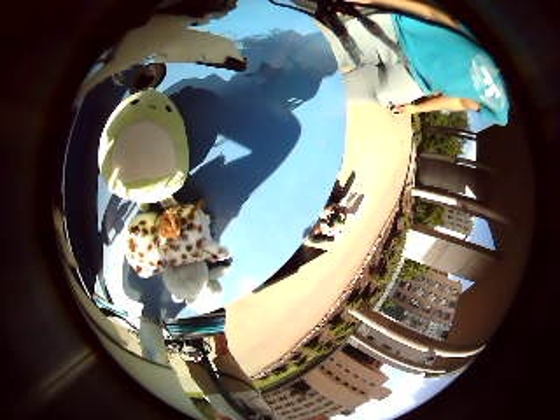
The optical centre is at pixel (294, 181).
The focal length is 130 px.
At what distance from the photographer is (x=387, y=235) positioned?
15.728 feet

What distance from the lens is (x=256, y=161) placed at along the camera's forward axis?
9.82 inches

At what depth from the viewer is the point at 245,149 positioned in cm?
23.1

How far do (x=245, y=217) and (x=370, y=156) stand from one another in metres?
2.679

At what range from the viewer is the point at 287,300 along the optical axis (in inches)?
69.73

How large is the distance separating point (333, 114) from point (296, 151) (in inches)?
7.32

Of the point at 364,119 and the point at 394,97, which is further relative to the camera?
the point at 364,119

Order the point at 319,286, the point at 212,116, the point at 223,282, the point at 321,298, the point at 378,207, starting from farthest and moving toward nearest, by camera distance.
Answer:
the point at 378,207
the point at 321,298
the point at 319,286
the point at 223,282
the point at 212,116

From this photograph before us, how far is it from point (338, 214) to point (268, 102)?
1.272m

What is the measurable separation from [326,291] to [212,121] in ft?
11.514

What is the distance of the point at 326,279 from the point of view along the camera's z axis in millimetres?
2372

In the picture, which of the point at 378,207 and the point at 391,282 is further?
the point at 391,282

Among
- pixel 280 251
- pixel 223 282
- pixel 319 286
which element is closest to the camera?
pixel 223 282

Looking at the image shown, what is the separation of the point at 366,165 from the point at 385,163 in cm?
132.7

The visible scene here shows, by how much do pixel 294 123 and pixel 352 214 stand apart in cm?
145.5

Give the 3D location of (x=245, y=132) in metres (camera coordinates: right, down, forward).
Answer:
(-0.086, -0.114, 0.222)

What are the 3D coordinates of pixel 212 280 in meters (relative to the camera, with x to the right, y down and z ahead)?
(-0.154, 0.167, 0.200)

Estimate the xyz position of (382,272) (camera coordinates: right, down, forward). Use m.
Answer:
(3.956, 3.443, 4.551)

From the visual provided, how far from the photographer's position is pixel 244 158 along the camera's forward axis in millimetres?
233

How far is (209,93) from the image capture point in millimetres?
164

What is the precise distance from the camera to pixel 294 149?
0.298 metres

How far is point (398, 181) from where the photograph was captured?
4.229 m

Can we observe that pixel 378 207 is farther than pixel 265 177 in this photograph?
Yes
